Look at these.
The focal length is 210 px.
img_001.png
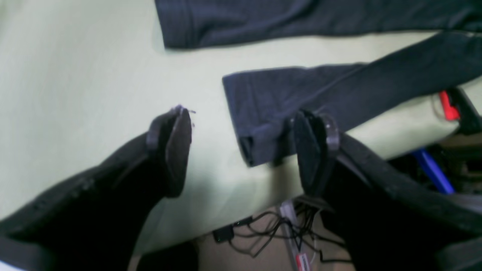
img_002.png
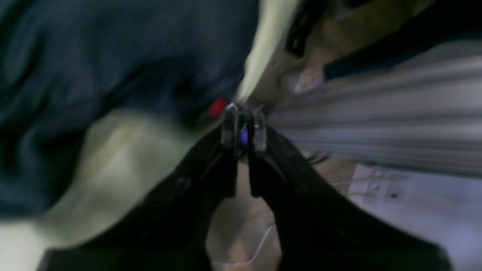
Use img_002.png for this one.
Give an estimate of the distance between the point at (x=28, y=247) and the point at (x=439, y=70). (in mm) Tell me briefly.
Approximately 289 mm.
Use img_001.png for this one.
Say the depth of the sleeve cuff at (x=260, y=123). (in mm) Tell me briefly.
Looks like 148 mm.
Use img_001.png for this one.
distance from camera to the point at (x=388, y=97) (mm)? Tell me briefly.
About 165 mm.
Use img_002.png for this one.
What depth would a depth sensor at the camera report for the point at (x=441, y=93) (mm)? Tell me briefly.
Around 147 mm.
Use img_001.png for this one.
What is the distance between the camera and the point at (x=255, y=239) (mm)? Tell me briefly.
Looks like 811 mm.
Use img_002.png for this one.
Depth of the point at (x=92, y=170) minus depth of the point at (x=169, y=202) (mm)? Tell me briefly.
It's 63 mm deeper.
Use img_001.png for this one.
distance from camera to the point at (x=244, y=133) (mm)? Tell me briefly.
It's roughly 148 mm from the lens.
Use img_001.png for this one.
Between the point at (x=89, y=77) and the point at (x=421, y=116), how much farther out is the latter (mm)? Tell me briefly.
46 mm more distance.
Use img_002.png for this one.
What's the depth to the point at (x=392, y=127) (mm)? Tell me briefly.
Maybe 171 mm.
